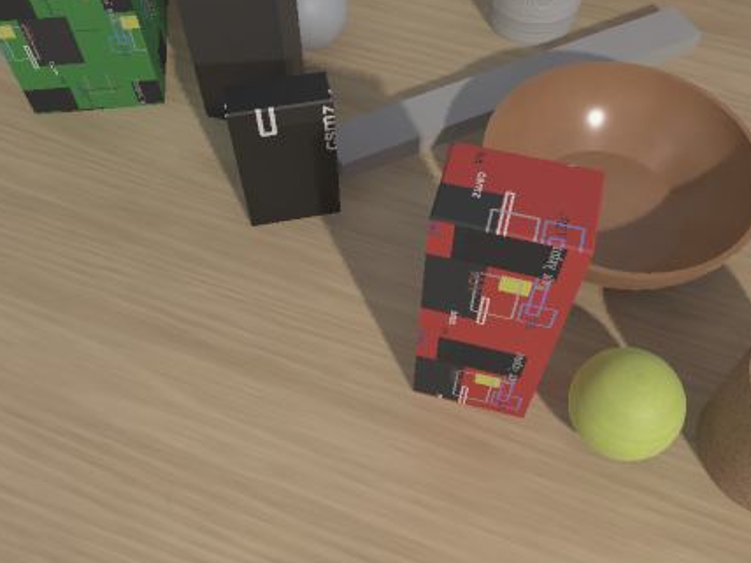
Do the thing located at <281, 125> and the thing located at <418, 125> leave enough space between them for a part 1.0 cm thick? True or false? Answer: false
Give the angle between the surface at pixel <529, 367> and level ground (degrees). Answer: 90
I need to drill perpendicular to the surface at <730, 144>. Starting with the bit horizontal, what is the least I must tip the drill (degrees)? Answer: 19
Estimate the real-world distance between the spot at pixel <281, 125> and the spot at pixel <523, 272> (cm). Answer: 12.3
